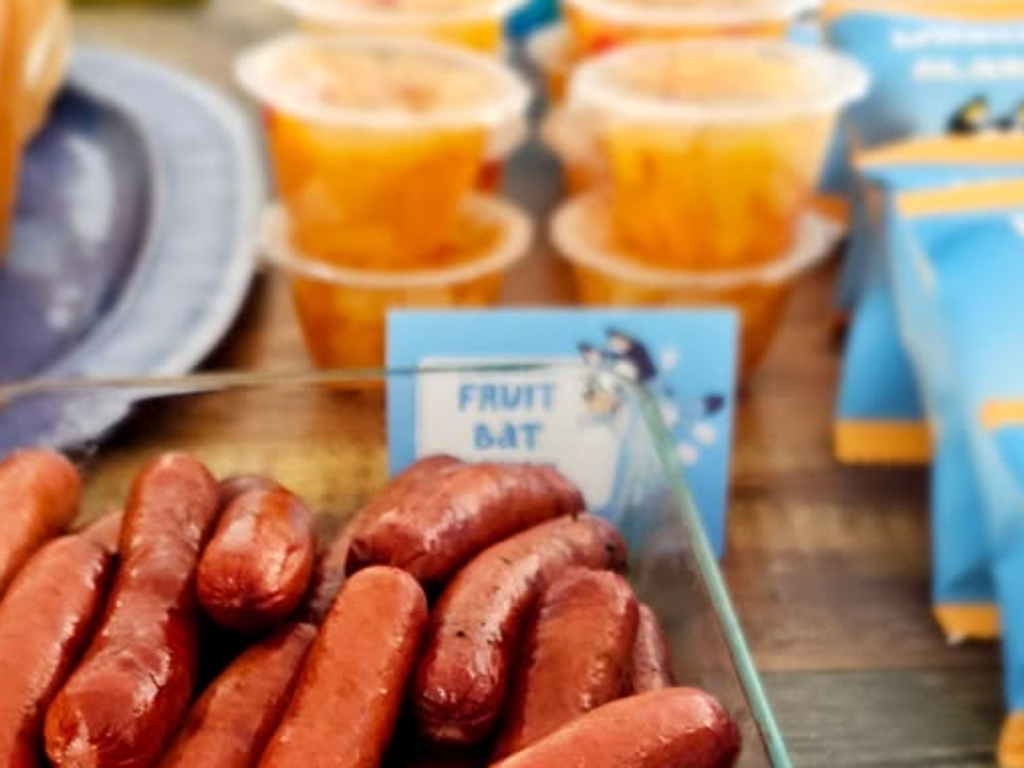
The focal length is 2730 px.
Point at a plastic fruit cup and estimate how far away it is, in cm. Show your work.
Pixel: (379, 140)
Edge pixels: (269, 136), (504, 142)
Span in the image = sqrt((504 - 269)**2 + (142 - 136)**2) = 235 px
Real span ~ 7.6 cm
Distance from the camera = focal length * real span / span in the image = 2730 * 7.6 / 235 = 88.3 cm
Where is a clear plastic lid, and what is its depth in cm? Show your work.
Pixel: (718, 81)
Edge pixels: (573, 85), (869, 79)
Span in the image = sqrt((869 - 573)**2 + (85 - 79)**2) = 296 px
Real span ~ 9.5 cm
Distance from the camera = focal length * real span / span in the image = 2730 * 9.5 / 296 = 87.6 cm
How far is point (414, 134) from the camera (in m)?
0.855
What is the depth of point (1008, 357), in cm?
76.1
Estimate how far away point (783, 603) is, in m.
0.800
